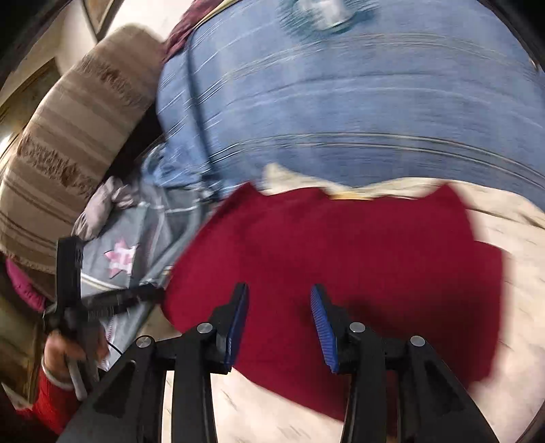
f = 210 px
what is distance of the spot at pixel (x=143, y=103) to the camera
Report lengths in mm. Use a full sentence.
The spot at pixel (x=143, y=103) appears at a camera distance of 415 millimeters.
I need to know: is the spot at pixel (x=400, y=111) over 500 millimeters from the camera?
No
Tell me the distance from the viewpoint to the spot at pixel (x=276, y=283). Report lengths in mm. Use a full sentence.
Relative to the camera, the spot at pixel (x=276, y=283) sits at a depth of 202 millimeters.
